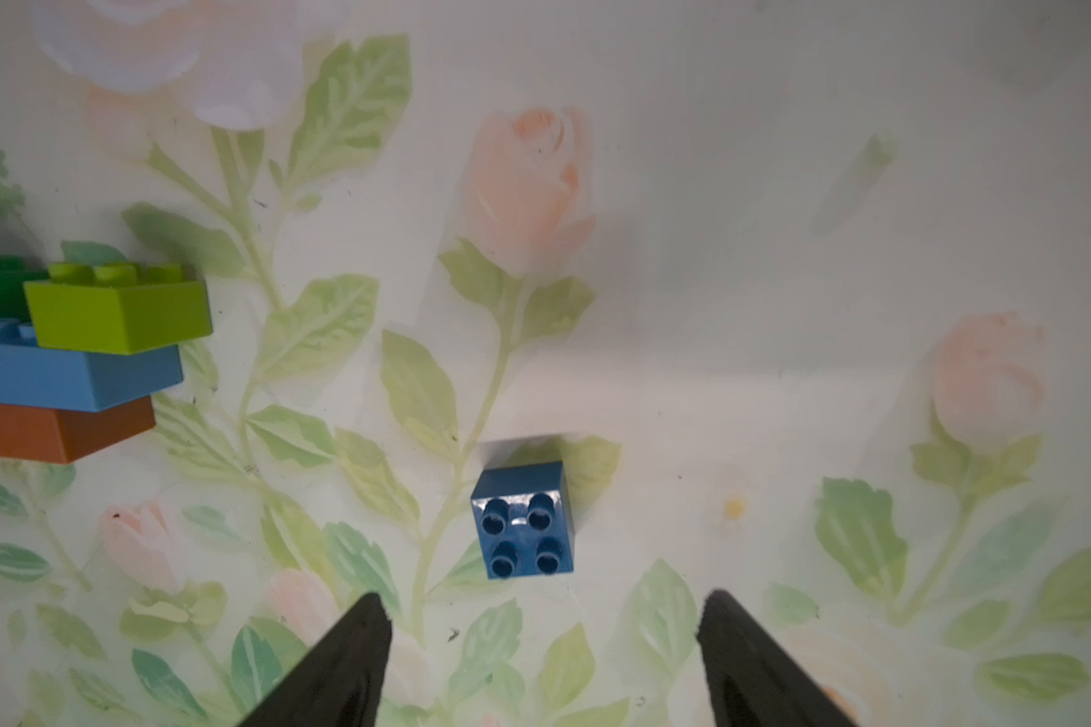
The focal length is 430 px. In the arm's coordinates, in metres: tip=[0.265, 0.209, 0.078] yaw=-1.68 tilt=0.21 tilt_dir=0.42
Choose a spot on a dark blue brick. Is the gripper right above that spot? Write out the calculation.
Dark blue brick: pixel (525, 527)
Going straight down, the gripper lands at: (565, 464)
Gap right in the picture ≈ -0.012 m
Gap up in the picture ≈ -0.015 m
Picture right, in the arm's axes = (cos(yaw), sin(yaw)) = (cos(-1.68), sin(-1.68)) = (-0.109, -0.994)
Picture up, in the arm's axes = (-sin(yaw), cos(yaw)) = (0.994, -0.109)
Move = gap right × picture right + gap up × picture up = -0.012 × (-0.109, -0.994) + (-0.015) × (0.994, -0.109) = (-0.014, 0.014) m
New position = tip + move = (0.265, 0.209) + (-0.014, 0.014) = (0.251, 0.223) m
Length of the move = √((-0.014)² + 0.014²) = 0.01980 m
Lined up (within 0.02 m)? 0.01980 < 0.02, so yes
